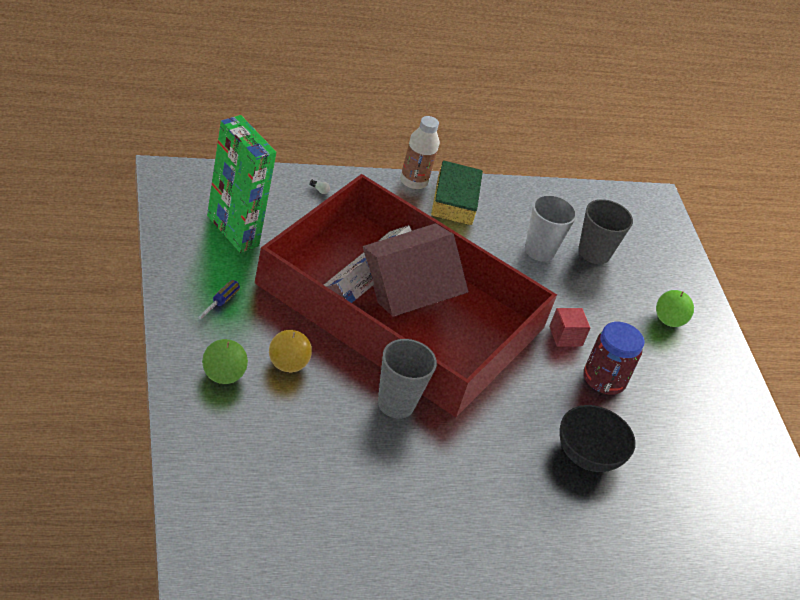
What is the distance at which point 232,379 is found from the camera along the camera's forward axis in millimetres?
1964

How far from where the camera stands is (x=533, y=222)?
228.0cm

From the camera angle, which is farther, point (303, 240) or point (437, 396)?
point (303, 240)

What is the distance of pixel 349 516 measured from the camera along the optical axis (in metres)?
1.87

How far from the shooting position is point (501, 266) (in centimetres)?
218.7

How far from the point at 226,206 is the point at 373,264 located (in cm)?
25.9

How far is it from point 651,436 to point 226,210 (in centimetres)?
73.6

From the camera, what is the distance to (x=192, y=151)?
10.882 feet

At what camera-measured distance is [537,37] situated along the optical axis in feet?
13.09

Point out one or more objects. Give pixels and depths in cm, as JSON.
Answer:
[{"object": "jar", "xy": [614, 358], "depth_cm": 207.6}]

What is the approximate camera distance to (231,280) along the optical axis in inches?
83.39

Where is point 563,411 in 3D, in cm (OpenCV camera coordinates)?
(24.4, 16.6, 208.8)

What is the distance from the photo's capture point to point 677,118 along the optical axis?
3.84 meters

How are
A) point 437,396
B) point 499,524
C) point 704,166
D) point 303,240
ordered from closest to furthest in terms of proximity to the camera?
point 499,524, point 437,396, point 303,240, point 704,166

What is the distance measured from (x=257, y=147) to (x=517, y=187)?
563mm

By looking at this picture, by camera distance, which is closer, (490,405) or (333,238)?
(490,405)

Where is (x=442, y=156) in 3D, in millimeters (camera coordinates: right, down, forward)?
(106, -359, 3502)

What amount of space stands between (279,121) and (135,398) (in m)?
0.99
